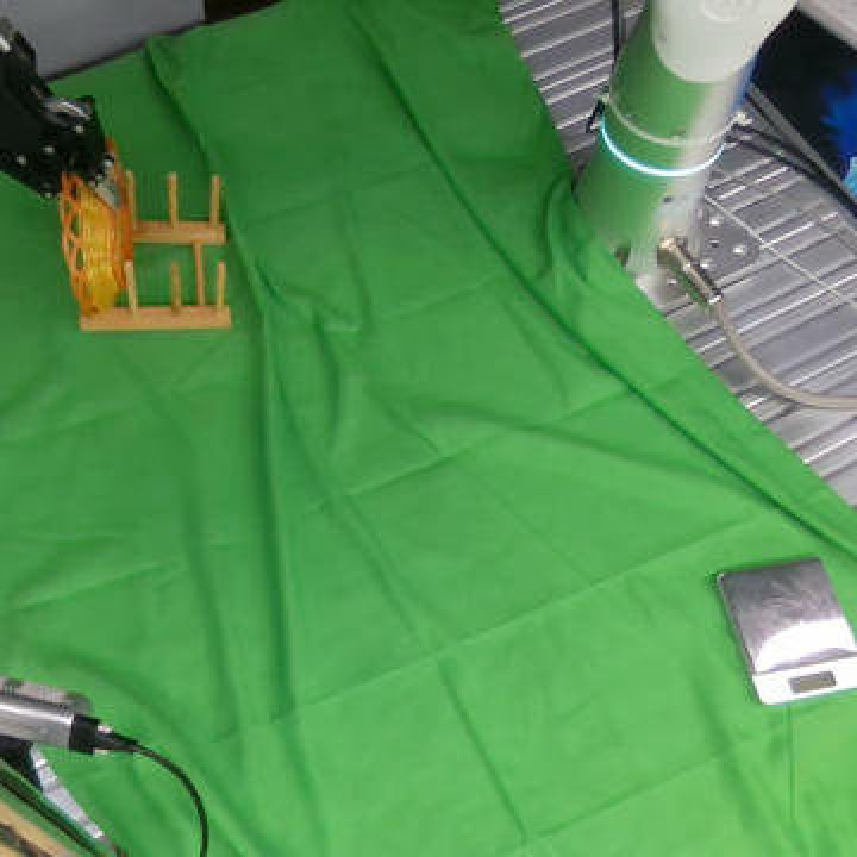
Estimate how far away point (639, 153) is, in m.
1.066
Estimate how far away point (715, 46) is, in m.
0.933
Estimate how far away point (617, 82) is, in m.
1.041
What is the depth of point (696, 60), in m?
0.951
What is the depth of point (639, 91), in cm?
101.2
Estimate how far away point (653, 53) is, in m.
0.968
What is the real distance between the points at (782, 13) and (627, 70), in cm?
15.3
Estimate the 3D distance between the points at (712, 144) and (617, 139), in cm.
9.0
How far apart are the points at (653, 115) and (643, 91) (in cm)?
2.5
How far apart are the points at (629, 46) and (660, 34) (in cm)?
6.7
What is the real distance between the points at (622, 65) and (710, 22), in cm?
12.5
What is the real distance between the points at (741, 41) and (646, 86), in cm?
9.8
